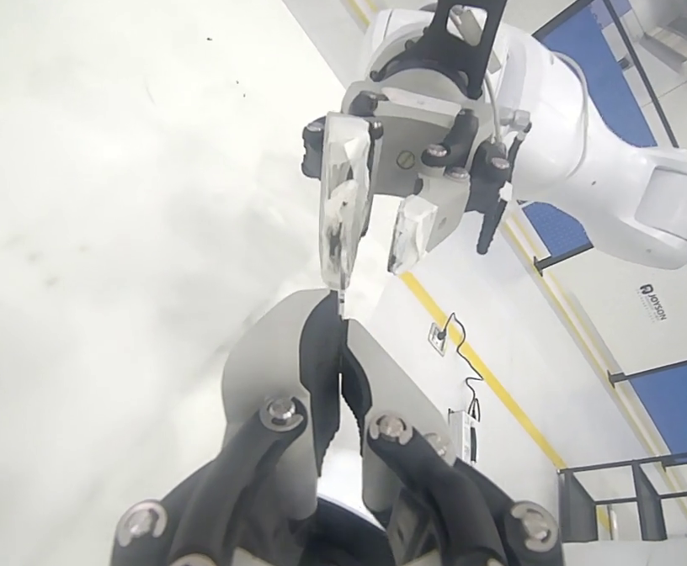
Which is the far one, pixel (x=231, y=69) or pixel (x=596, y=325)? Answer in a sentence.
Of pixel (x=231, y=69) and pixel (x=596, y=325), the more distant from the viewpoint is pixel (x=596, y=325).
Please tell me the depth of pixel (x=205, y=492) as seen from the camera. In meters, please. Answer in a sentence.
The distance between the camera and pixel (x=205, y=492) comes out to 0.071 m.
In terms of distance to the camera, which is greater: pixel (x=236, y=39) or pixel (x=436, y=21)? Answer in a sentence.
Between pixel (x=236, y=39) and pixel (x=436, y=21), the object deeper in the scene is pixel (x=236, y=39).
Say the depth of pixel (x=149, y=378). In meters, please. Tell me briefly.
Pixel (x=149, y=378) lies at roughly 0.252 m from the camera.
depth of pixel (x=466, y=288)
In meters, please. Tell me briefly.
Pixel (x=466, y=288) appears at a camera distance of 2.303 m.
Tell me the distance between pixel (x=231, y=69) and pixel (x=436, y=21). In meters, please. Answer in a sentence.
Pixel (x=436, y=21) lies at a distance from pixel (x=231, y=69) of about 0.295 m.
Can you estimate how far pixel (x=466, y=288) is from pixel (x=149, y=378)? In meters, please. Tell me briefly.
Going straight from pixel (x=149, y=378) to pixel (x=466, y=288) covers 2.213 m.
